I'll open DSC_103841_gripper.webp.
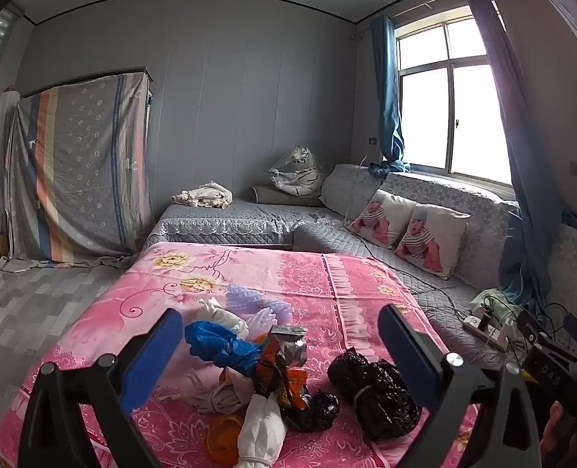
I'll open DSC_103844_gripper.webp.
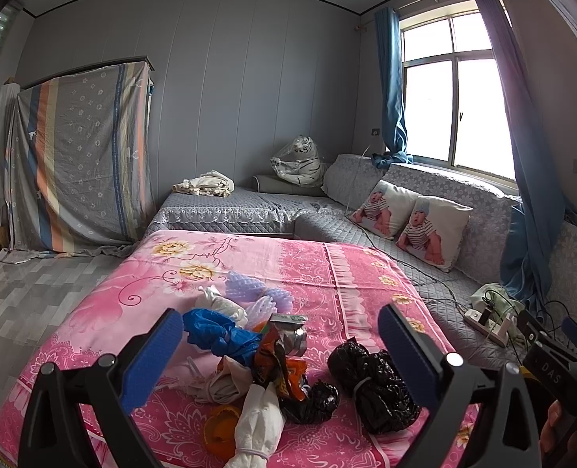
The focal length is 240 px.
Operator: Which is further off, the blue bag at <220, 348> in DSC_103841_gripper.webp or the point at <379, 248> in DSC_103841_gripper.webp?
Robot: The point at <379, 248> in DSC_103841_gripper.webp
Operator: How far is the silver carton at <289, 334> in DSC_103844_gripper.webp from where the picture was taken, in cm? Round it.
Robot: 29 cm
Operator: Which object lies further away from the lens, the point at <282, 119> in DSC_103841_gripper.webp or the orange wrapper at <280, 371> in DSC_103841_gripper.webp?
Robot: The point at <282, 119> in DSC_103841_gripper.webp
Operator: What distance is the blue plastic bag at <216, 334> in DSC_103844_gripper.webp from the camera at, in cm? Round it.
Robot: 25 cm
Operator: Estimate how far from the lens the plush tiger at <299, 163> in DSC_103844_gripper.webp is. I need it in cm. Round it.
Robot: 238 cm
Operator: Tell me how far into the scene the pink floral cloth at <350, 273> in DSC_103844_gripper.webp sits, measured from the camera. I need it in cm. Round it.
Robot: 59 cm
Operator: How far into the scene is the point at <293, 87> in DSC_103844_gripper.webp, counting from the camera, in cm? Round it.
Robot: 230 cm
